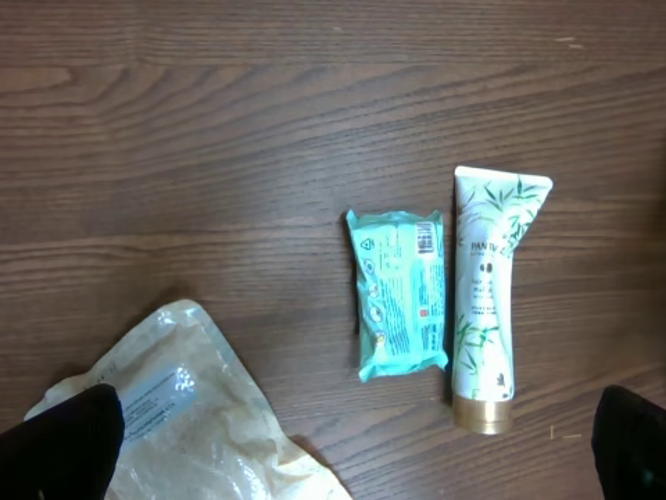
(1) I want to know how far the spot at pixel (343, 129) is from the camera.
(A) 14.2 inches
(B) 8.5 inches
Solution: (A)
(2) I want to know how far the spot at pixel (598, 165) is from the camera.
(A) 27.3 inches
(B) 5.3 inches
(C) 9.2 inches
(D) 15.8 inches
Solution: (D)
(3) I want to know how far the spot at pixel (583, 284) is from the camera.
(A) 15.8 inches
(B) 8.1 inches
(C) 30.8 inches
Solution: (A)
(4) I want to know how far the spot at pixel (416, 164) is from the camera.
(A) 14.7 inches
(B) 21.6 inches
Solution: (A)
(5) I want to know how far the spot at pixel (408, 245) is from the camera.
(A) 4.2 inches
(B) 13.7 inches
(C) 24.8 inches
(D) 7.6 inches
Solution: (B)
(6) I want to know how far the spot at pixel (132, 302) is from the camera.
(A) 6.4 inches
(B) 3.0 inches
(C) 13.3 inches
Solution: (C)
